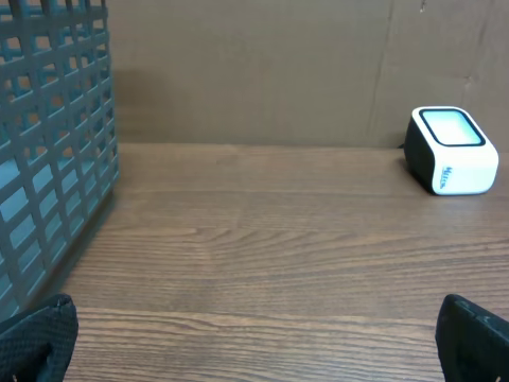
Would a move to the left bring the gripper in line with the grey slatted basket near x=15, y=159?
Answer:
Yes.
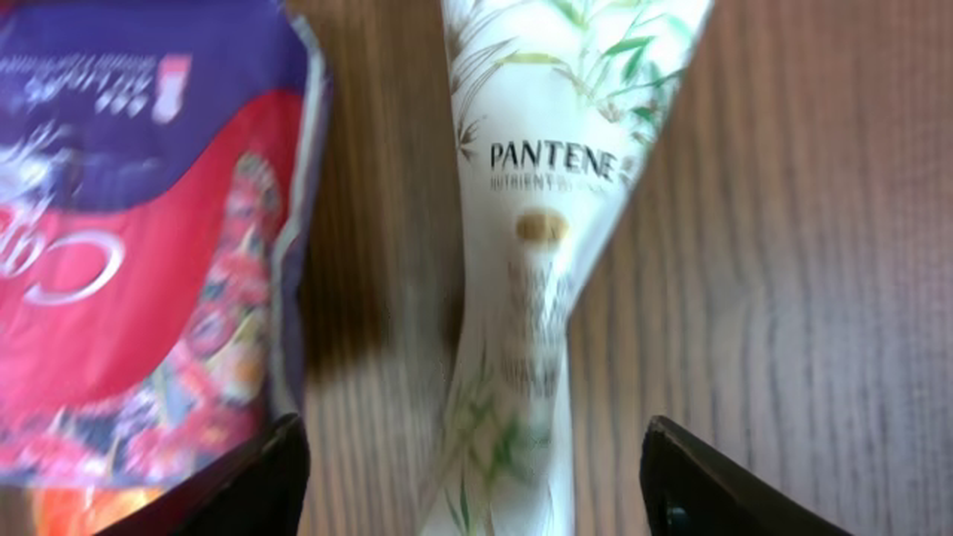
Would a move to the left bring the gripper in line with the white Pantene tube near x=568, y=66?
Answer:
No.
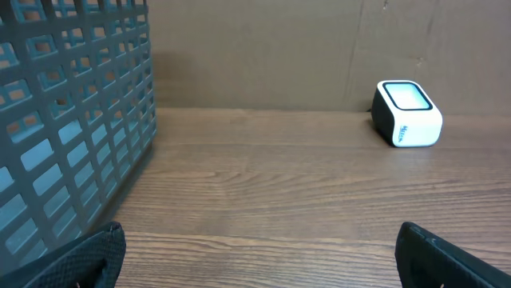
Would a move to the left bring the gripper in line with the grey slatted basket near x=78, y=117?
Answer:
Yes.
